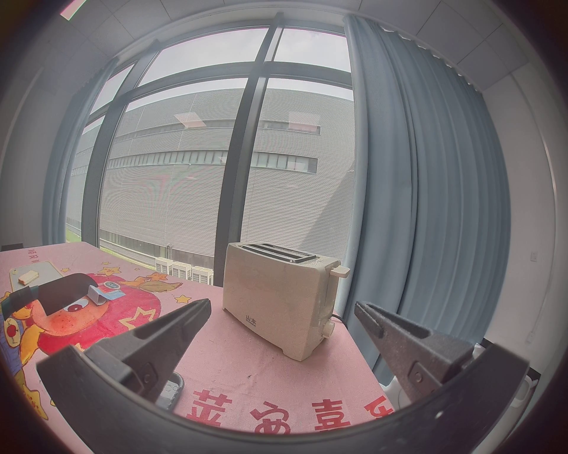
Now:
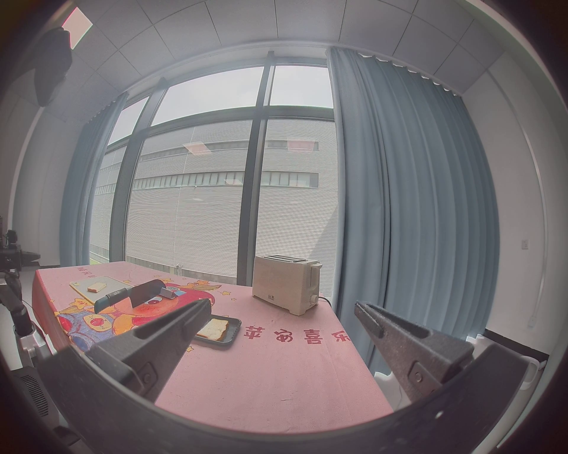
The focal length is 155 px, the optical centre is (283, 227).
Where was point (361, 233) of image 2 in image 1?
[386, 221]
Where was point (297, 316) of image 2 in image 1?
[298, 363]
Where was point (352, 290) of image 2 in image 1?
[366, 298]
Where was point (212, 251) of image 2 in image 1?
[187, 233]
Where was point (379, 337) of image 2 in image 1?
on the gripper
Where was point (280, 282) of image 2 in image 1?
[268, 299]
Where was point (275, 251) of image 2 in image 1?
[266, 237]
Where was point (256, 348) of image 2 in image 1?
out of view
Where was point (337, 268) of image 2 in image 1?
[348, 267]
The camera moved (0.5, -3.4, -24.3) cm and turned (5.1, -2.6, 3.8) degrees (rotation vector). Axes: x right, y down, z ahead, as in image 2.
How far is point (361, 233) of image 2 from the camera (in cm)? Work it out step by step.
In image 1: (386, 221)
Lens distortion: too large to triangulate
Estimated depth ≈ 72.2 cm
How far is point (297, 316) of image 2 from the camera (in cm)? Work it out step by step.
In image 1: (298, 363)
Lens distortion: too large to triangulate
Estimated depth ≈ 41.6 cm
